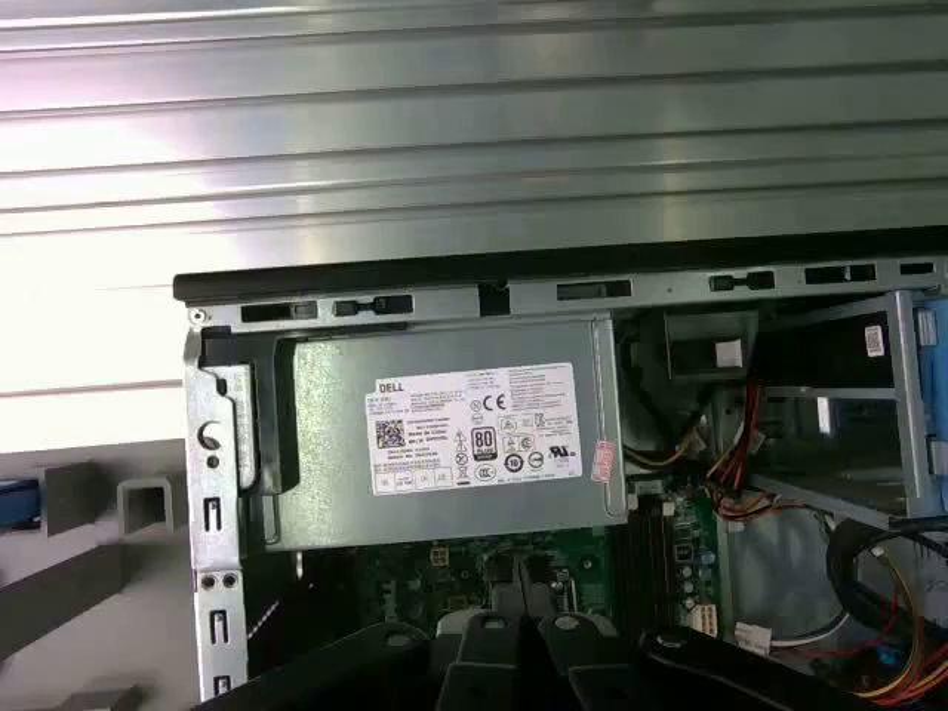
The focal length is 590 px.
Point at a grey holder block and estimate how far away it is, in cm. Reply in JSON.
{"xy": [156, 499], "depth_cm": 33.9}
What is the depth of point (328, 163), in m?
0.377
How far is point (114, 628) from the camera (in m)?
0.355
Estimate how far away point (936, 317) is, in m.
0.215
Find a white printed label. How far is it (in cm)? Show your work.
Pixel: (501, 425)
Edge pixels: (368, 438), (577, 419)
Apparent span = √((577 - 368)² + (438 - 419)²) = 210 px
Actual span ≈ 7.7 cm
Distance = focal length · actual span / apparent span = 590 · 7.7 / 210 = 21.6 cm
